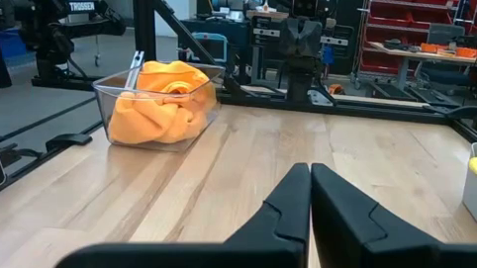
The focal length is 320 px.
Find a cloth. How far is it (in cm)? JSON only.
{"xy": [154, 117], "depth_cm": 49.0}
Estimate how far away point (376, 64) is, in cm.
373.4
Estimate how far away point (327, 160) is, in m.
0.530
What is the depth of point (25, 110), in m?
2.530
